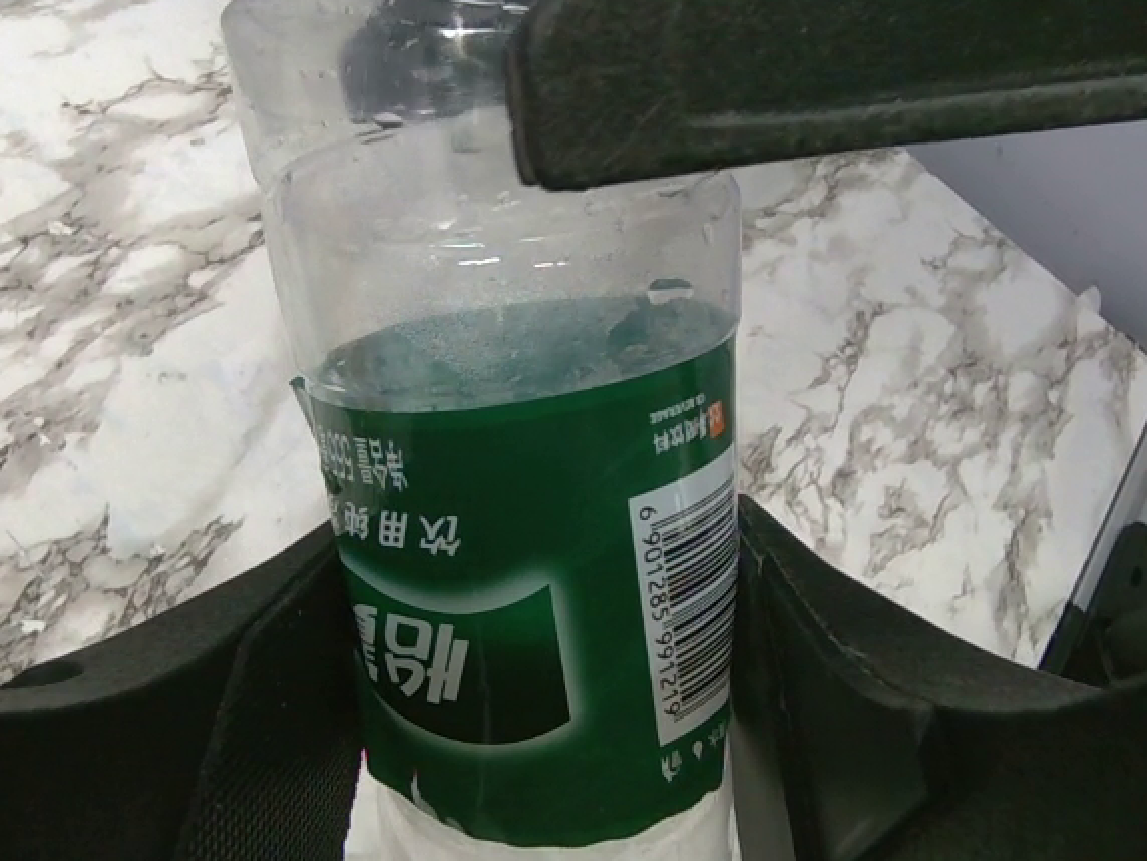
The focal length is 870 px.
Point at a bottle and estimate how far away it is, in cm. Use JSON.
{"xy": [512, 312], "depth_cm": 8.9}
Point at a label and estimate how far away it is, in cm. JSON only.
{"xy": [534, 522], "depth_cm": 9.1}
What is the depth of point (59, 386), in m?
0.41
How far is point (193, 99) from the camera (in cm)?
50.7
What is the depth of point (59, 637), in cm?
36.6
